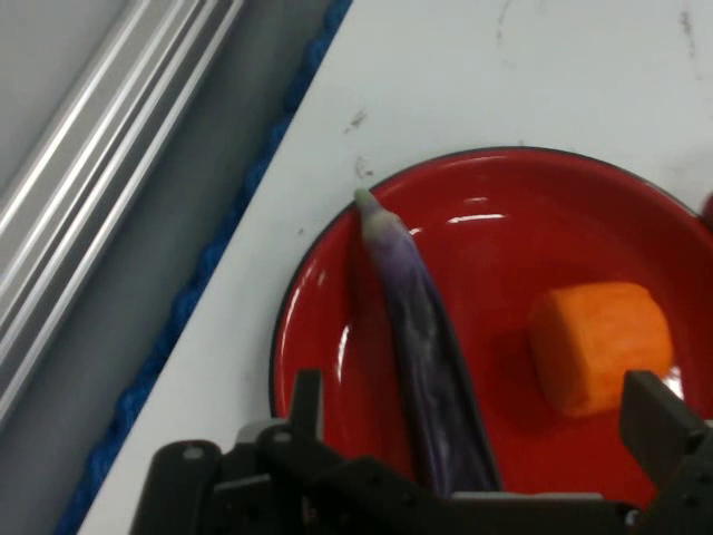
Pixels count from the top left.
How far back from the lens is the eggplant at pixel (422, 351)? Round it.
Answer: 0.32 m
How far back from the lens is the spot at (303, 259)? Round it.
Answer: 0.36 m
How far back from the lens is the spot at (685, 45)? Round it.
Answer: 0.43 m
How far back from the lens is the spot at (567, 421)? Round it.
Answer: 0.34 m
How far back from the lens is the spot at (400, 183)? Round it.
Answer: 0.38 m
